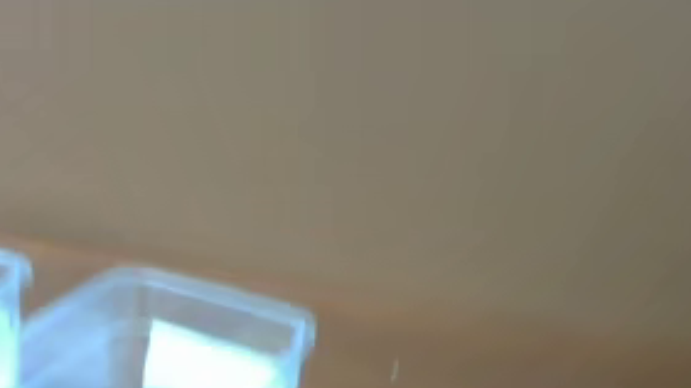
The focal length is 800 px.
the depth at the spot at pixel 389,254? -> Roughly 658 mm.
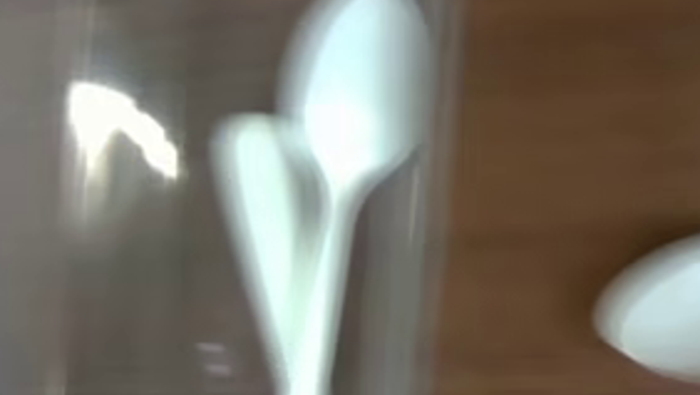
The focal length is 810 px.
the depth at the spot at pixel 363,105? -> Roughly 242 mm.
